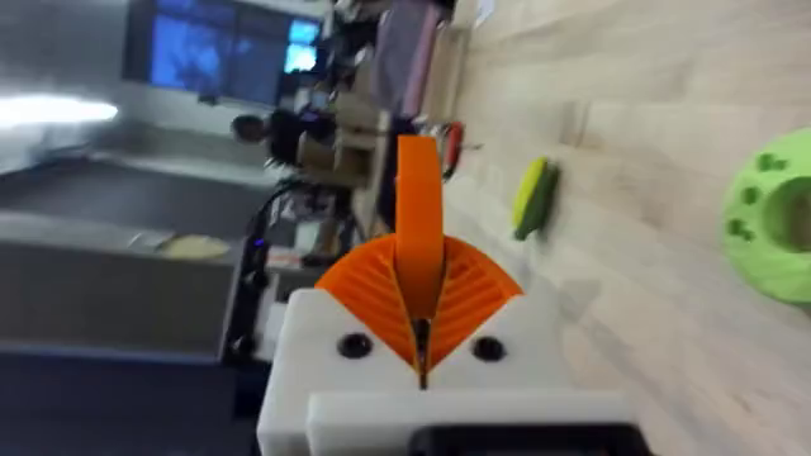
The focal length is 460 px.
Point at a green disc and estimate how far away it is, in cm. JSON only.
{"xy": [767, 251], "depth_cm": 23.9}
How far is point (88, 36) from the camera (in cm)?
550.0
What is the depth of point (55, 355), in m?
3.073
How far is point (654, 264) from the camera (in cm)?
33.8
